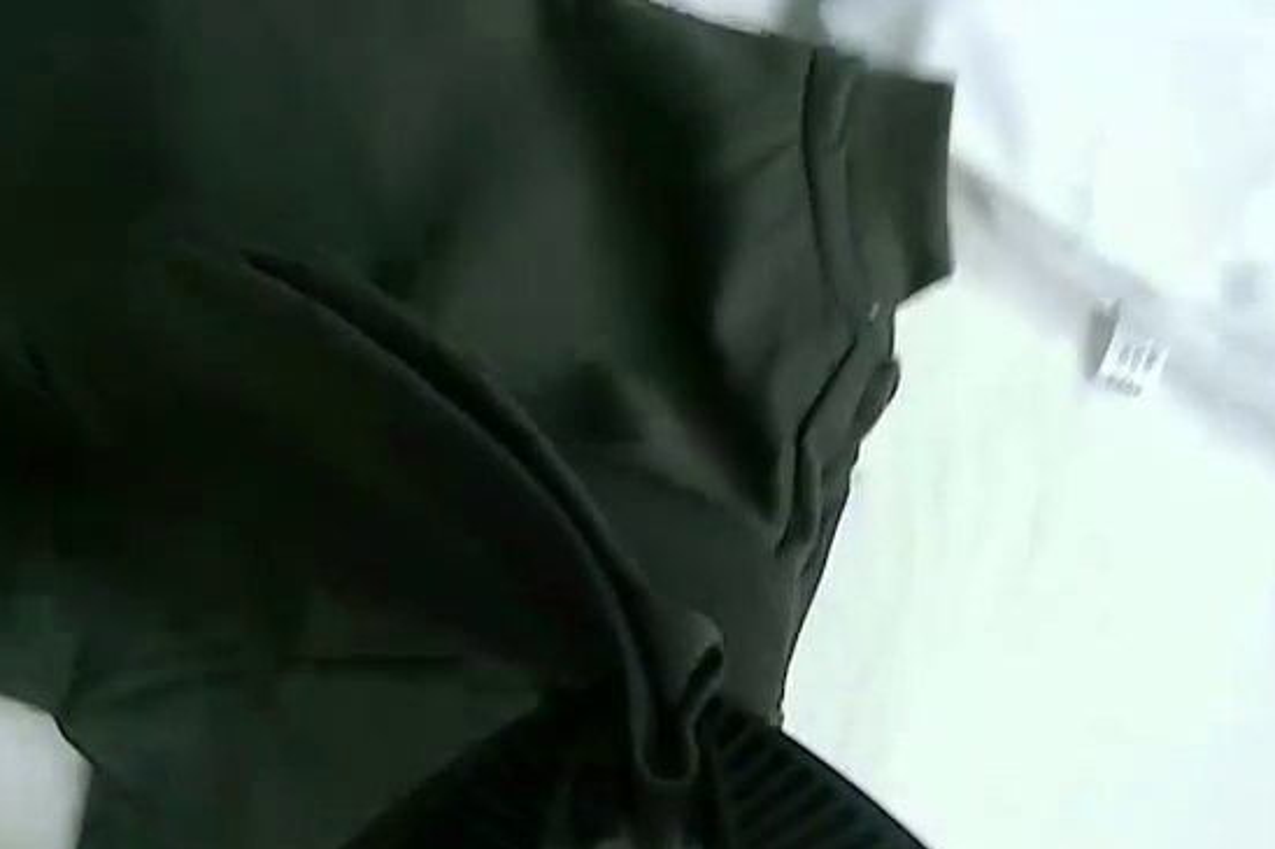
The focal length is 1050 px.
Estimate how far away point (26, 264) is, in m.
0.178
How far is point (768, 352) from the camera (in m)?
0.199
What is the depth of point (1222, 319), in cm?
23.7
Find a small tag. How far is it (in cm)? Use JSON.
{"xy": [1134, 361], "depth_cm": 23.6}
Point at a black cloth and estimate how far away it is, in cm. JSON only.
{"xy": [550, 347], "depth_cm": 19.5}
